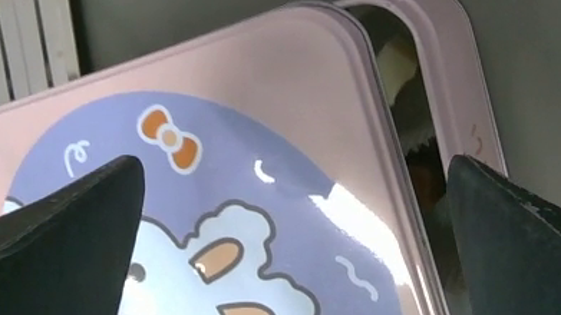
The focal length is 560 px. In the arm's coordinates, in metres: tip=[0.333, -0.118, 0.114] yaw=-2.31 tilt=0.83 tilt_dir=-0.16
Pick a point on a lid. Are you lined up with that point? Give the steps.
Lid: at (277, 308)
Where the gripper would land, going straight down: (320, 152)
Error right in the image ≈ -0.014 m
Error up in the image ≈ -0.053 m
Image right, in the arm's axes = (cos(yaw), sin(yaw)) = (cos(-2.31), sin(-2.31)) = (-0.674, -0.739)
Image up, in the arm's axes = (-sin(yaw), cos(yaw)) = (0.739, -0.674)
Move = error right * image right + error up * image up = -0.014 * (-0.674, -0.739) + (-0.053) * (0.739, -0.674) = (-0.030, 0.046) m
Target = tip + move = (0.333, -0.118) + (-0.030, 0.046) = (0.303, -0.072) m
Distance to move = sqrt((-0.030)^2 + 0.046^2) = 0.055 m
Lined up (within 0.02 m)? 0.055 >= 0.02, so no
